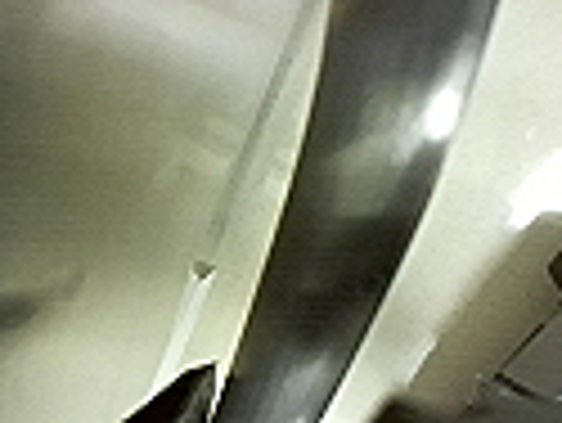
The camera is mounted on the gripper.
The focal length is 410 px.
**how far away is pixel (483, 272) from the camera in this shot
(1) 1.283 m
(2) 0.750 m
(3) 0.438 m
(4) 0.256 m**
(2) 0.750 m

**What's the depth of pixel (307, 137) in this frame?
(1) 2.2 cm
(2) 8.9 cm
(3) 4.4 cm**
(2) 8.9 cm

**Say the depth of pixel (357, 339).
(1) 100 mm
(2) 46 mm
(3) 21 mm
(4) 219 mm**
(1) 100 mm

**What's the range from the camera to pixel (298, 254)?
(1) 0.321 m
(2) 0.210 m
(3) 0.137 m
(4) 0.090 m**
(4) 0.090 m

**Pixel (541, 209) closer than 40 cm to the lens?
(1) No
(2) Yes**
(1) No

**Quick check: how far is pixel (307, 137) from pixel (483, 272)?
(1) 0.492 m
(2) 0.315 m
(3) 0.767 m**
(3) 0.767 m

